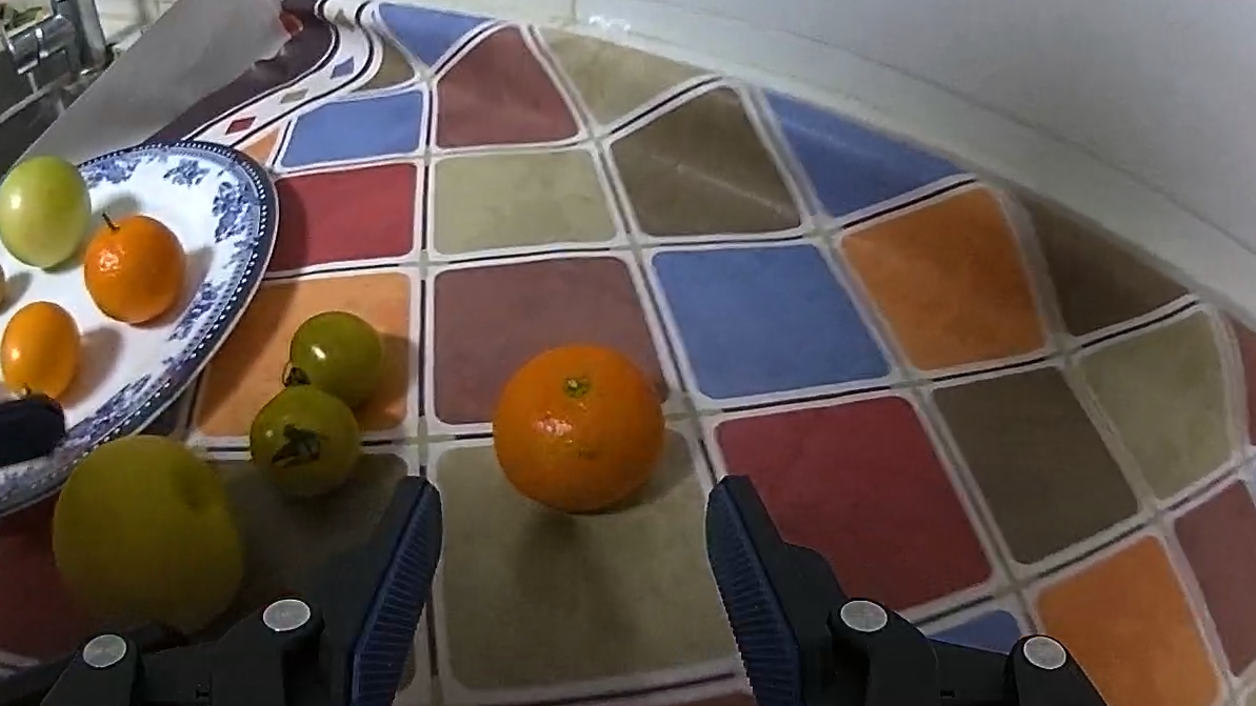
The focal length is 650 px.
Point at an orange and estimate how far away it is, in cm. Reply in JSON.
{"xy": [578, 420], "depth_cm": 14.6}
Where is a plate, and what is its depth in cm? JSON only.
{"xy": [216, 197], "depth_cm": 24.8}
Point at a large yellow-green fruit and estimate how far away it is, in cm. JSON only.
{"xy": [145, 535], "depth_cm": 10.8}
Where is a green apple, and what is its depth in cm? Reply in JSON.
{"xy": [40, 212], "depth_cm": 20.4}
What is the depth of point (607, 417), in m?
0.146
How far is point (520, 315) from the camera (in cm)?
21.3
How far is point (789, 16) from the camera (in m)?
0.240
